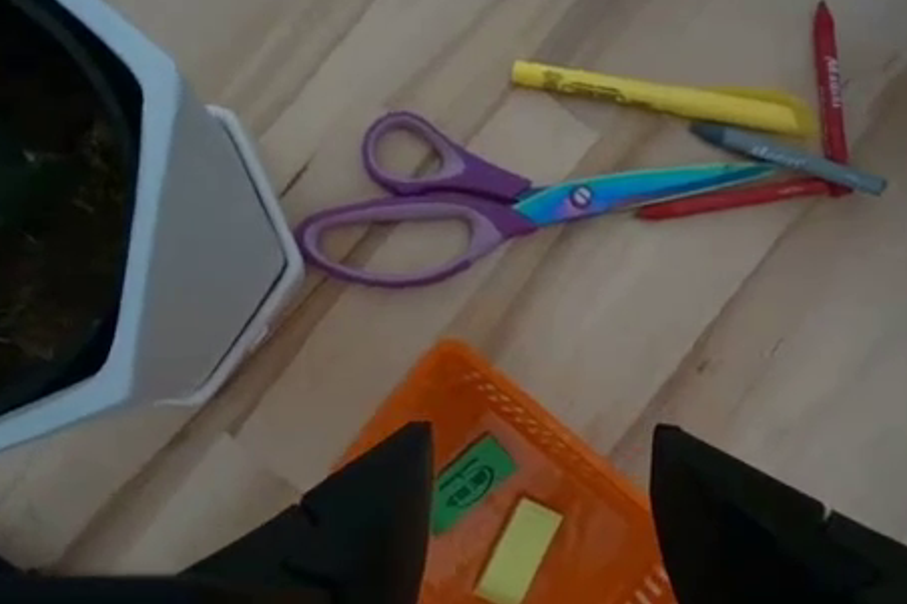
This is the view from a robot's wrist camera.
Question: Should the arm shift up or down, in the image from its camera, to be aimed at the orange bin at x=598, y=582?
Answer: Down

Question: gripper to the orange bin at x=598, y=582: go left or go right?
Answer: Right

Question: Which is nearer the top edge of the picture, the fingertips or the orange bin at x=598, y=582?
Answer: The fingertips

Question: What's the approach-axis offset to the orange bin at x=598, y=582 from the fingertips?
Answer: 5.6 in

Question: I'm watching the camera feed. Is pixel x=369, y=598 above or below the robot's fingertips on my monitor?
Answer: Below

